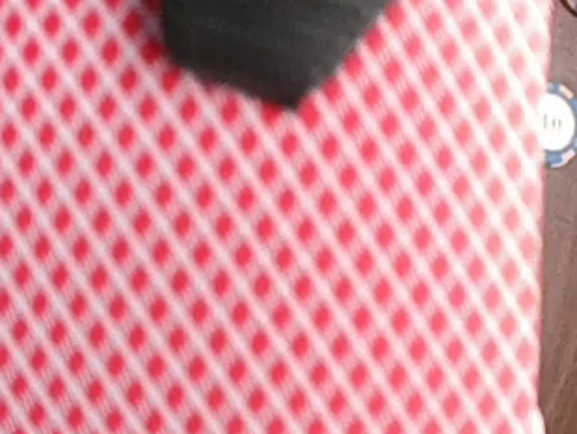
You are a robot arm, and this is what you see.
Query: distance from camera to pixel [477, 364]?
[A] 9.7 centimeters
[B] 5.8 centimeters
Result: [B]
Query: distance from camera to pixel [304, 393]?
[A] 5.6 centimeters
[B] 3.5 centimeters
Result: [A]
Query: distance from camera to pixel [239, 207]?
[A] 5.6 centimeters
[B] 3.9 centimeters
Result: [A]
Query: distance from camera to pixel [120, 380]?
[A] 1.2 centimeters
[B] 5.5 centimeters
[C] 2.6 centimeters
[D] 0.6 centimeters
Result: [B]
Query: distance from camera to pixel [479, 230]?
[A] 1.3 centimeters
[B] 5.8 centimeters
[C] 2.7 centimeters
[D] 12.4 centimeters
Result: [B]
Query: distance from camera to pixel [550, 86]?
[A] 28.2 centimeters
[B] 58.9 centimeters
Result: [A]
